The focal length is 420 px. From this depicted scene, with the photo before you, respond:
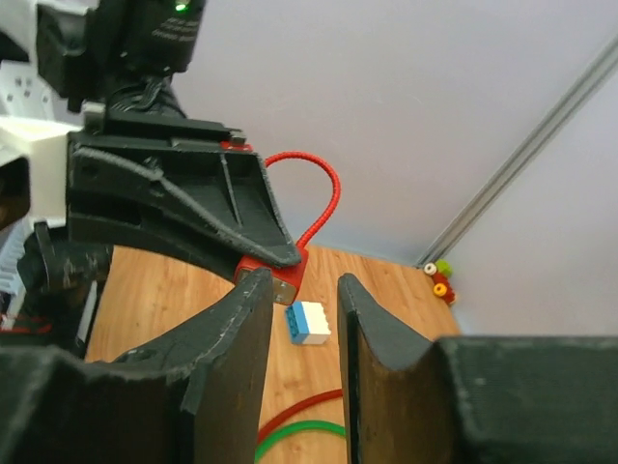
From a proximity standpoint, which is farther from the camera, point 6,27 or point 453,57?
point 453,57

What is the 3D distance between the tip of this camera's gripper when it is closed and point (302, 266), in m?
0.070

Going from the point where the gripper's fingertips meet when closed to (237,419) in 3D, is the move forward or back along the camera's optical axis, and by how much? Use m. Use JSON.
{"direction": "back", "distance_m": 0.054}

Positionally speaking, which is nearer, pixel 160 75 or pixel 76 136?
pixel 76 136

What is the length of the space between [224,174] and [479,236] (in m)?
0.830

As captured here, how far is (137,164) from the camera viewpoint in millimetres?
207

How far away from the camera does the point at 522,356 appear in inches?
1.32

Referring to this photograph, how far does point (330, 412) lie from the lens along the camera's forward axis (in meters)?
0.617

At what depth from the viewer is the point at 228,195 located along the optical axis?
228mm

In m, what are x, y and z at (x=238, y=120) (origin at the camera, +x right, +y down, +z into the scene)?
(-0.126, -0.198, 0.738)

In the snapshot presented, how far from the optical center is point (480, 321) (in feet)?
2.898

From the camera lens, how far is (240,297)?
0.375ft

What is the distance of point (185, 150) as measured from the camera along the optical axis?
0.227 meters

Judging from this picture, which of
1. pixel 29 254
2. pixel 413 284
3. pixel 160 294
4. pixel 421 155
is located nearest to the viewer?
pixel 29 254

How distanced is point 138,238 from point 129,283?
1.427 ft

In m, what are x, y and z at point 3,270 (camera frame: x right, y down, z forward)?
(-0.402, 0.050, 0.551)

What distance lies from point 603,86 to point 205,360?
3.054 feet

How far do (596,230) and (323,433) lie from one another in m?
0.573

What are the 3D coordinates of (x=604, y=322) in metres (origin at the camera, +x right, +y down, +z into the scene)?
(0.483, 0.147, 0.658)

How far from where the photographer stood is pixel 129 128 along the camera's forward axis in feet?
0.723

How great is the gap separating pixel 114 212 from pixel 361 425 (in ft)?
0.647

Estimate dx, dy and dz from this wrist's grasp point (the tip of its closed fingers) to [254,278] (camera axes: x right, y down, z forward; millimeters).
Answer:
(-15, -2, -17)

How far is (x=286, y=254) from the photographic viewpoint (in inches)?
8.31

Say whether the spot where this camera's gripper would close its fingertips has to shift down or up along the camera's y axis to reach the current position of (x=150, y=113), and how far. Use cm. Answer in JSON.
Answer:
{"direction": "up", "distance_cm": 8.9}

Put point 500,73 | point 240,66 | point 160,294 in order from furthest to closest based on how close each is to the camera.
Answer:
point 500,73 > point 240,66 > point 160,294

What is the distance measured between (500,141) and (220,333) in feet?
2.911

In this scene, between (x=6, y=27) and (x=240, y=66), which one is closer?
(x=6, y=27)
